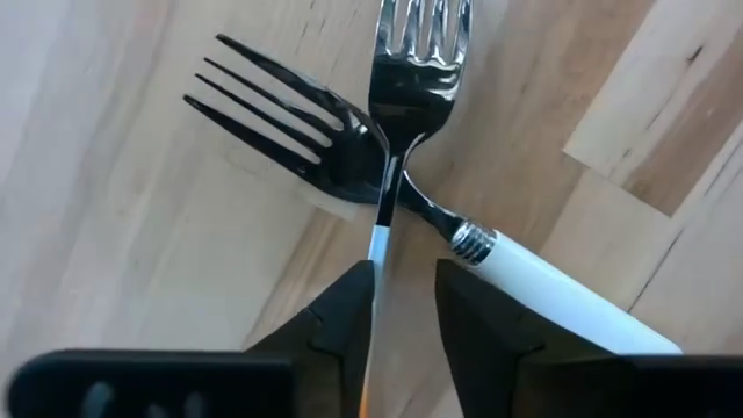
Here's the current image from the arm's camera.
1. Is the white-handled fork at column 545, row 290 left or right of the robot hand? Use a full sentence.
With the gripper as reference, the white-handled fork at column 545, row 290 sits to the right.
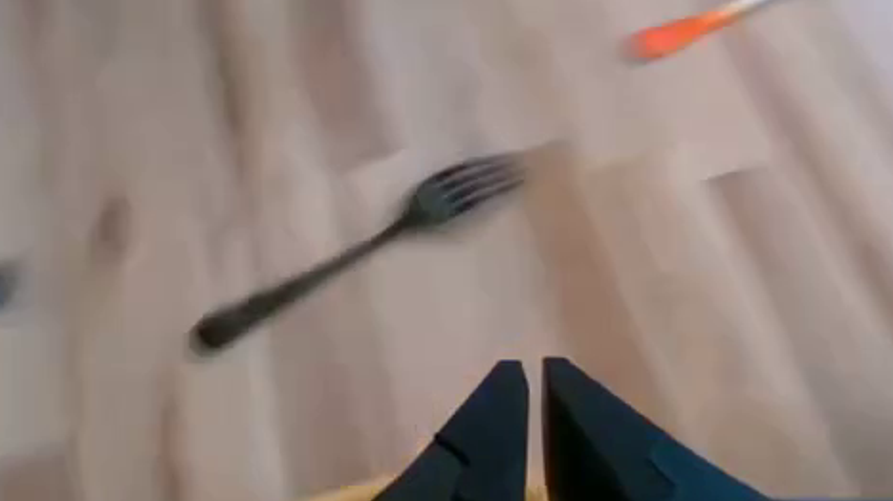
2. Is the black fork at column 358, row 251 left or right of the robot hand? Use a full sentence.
With the gripper as reference, the black fork at column 358, row 251 sits to the left.
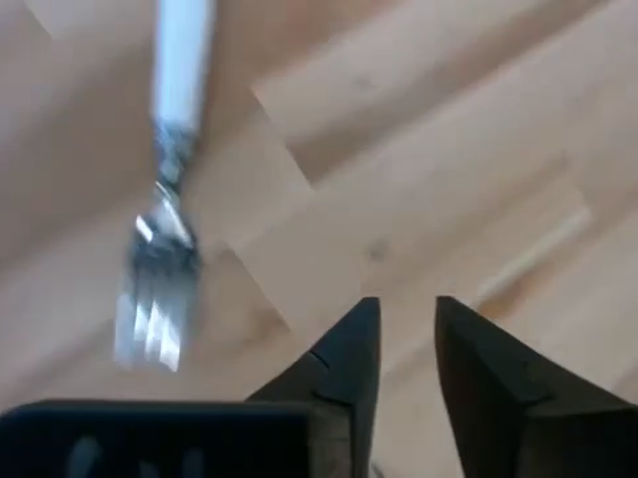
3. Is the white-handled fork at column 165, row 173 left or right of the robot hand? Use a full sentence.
With the gripper as reference, the white-handled fork at column 165, row 173 sits to the left.
